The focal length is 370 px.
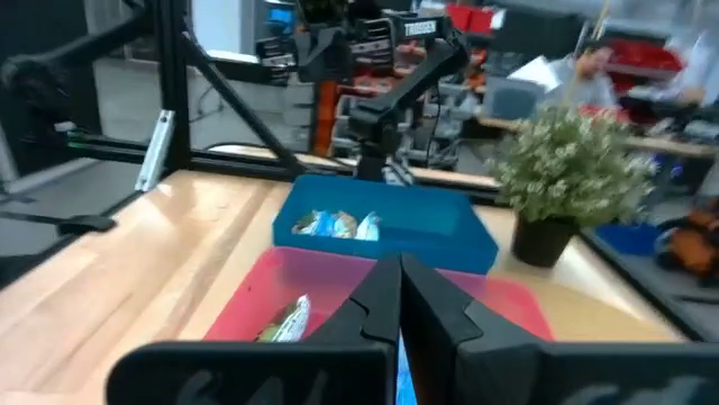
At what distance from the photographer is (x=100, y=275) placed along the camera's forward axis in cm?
37.9

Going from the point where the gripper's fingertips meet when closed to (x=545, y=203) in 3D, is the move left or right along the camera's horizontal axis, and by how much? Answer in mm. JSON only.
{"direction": "right", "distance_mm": 208}

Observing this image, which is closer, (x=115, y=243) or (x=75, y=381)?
(x=75, y=381)

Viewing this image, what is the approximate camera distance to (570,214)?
1.382 feet

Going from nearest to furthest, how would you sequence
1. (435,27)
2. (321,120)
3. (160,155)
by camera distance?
(160,155) < (435,27) < (321,120)

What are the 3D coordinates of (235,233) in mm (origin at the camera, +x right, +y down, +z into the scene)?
(-170, 40, 492)

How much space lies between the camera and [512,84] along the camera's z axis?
6.819 feet

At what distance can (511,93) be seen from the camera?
2096mm

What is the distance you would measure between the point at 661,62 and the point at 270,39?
506.0 centimetres

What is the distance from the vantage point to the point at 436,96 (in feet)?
6.875

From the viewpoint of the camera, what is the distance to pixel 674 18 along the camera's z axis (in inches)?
158.89

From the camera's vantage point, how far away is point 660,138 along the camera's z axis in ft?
7.582

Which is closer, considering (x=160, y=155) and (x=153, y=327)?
(x=153, y=327)

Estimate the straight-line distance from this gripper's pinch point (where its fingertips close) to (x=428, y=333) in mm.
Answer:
39

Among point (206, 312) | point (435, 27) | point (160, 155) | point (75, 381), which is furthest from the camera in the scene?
point (435, 27)

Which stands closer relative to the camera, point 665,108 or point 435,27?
point 435,27

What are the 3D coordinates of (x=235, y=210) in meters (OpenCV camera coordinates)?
(-0.189, 0.010, 0.549)

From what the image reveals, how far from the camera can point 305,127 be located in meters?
2.626

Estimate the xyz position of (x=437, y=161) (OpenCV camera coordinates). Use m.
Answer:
(0.476, -0.264, 2.262)

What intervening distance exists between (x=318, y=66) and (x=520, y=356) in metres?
0.437

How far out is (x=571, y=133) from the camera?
0.426 m

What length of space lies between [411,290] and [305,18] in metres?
0.450

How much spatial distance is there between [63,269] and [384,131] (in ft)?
1.574

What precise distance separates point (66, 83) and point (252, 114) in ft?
1.097

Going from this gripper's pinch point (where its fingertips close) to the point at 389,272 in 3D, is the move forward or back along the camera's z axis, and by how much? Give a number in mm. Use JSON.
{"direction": "back", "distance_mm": 21}

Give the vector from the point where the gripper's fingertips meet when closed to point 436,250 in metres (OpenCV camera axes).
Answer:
(0.069, 0.030, 0.274)

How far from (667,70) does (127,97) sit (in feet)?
18.603
